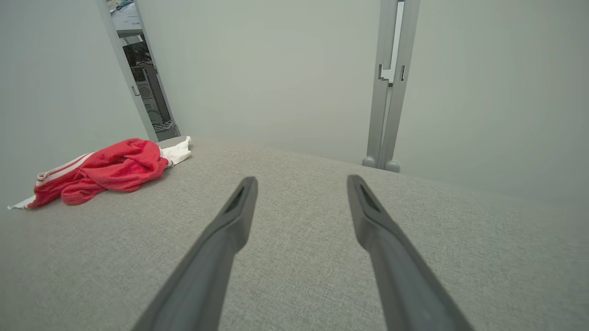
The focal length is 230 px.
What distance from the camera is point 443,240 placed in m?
0.25

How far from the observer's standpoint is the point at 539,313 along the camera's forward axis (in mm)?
173

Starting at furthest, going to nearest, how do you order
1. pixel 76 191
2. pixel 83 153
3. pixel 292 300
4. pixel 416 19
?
pixel 83 153
pixel 416 19
pixel 76 191
pixel 292 300

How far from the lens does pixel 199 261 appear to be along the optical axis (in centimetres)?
6.5

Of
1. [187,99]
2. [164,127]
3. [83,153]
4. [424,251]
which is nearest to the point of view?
[424,251]

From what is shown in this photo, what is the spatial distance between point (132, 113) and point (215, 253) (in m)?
0.98

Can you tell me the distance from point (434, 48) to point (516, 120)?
23.9 cm

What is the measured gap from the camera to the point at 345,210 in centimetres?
29.7

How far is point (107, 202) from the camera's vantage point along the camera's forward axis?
1.166 feet

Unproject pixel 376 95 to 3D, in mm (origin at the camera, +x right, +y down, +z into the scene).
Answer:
(221, -182, 610)

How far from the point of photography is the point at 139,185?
1.240 feet

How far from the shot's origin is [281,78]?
72.9 cm

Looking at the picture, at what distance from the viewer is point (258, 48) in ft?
2.36

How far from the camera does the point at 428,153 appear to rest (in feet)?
2.00

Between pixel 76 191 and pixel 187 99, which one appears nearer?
pixel 76 191

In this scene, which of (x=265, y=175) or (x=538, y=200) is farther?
(x=538, y=200)

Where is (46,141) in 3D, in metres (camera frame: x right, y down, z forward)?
(-0.742, -0.066, 0.652)

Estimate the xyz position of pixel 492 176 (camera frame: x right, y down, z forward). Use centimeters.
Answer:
(49.6, 3.2, 55.5)

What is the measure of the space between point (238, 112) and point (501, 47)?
779mm

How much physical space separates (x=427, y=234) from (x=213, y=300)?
263 millimetres

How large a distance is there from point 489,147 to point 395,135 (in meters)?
0.21

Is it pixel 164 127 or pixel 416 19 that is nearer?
pixel 416 19

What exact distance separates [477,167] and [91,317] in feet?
2.49
